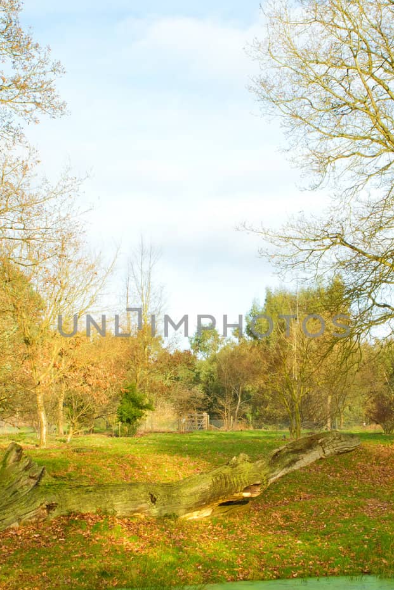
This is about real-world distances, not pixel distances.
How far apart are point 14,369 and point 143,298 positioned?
20870mm

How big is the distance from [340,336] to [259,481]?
7.57 meters

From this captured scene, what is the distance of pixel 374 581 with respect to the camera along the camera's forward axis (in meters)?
9.36

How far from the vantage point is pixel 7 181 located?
2063 cm

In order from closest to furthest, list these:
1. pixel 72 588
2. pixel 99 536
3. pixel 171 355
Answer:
pixel 72 588 < pixel 99 536 < pixel 171 355

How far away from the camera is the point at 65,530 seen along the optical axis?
1117cm

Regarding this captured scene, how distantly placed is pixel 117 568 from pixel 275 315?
2608 centimetres

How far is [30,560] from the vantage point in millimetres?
10046

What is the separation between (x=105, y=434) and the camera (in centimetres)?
3674

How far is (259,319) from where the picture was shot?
126 ft

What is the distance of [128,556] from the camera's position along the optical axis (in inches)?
402

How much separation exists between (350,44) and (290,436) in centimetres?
1518

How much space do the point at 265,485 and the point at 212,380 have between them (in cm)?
4160

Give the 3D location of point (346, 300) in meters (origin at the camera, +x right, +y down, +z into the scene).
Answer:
(3.83, 0.14, 19.42)

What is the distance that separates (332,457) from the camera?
18208mm

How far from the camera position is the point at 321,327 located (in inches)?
1171

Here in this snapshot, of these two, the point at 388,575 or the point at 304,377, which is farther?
the point at 304,377

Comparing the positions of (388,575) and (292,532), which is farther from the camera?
(292,532)

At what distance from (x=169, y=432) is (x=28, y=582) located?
89.0 ft

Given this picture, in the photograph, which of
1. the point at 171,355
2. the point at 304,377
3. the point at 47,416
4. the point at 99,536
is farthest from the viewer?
the point at 171,355

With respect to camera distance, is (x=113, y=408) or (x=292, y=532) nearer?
(x=292, y=532)

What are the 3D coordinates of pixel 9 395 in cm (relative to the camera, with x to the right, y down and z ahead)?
(-634, 340, 2562)

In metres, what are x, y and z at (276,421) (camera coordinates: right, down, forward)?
(5.38, 8.62, 51.25)
